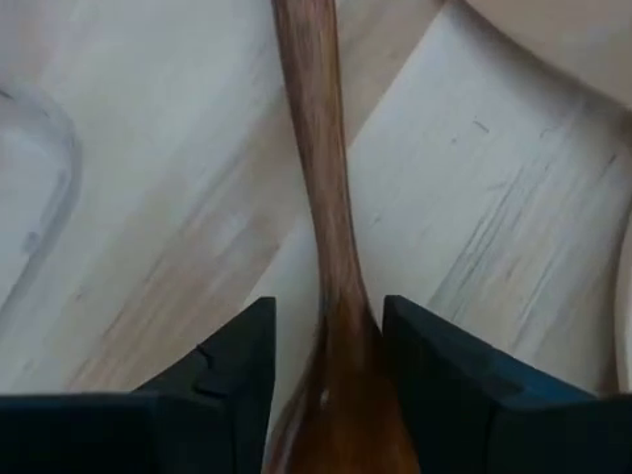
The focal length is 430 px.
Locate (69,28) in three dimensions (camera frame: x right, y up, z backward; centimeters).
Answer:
(-7.9, 6.6, -13.1)

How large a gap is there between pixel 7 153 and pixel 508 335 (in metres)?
0.158

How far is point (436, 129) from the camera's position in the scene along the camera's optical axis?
0.129 meters

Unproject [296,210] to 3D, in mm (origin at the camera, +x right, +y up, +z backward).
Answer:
(-6, 8, -125)

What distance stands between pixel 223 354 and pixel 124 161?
0.082 meters

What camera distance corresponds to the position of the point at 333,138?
0.387 ft

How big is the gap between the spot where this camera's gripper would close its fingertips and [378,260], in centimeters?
2.4

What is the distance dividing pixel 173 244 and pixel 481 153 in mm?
95

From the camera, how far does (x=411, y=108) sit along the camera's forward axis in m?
0.129

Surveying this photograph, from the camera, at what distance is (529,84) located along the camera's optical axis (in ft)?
0.427

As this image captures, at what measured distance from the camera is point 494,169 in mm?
127

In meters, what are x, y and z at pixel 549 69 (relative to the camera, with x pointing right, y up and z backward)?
(0.069, 0.049, -0.128)

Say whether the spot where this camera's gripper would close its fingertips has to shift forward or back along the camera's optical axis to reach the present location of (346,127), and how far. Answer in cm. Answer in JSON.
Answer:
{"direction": "forward", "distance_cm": 1.9}

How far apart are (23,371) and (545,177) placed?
0.163 meters

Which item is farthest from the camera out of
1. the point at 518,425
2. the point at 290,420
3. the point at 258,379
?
the point at 290,420

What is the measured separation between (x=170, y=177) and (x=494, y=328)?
0.340 ft

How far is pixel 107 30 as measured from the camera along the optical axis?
0.431 ft

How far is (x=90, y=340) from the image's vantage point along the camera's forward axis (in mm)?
120

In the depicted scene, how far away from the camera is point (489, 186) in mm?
127

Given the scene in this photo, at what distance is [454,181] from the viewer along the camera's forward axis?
4.99 inches

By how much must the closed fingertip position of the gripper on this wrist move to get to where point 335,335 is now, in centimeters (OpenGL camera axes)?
(0.0, -0.5, -0.2)

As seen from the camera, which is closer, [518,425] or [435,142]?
[518,425]

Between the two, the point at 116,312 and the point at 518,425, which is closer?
the point at 518,425

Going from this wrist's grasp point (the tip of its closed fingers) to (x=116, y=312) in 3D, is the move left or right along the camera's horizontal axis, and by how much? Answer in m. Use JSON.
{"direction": "left", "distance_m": 0.063}

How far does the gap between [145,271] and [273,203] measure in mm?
43

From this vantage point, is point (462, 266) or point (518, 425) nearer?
point (518, 425)

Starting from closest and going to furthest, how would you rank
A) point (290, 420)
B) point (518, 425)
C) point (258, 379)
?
point (518, 425) → point (258, 379) → point (290, 420)
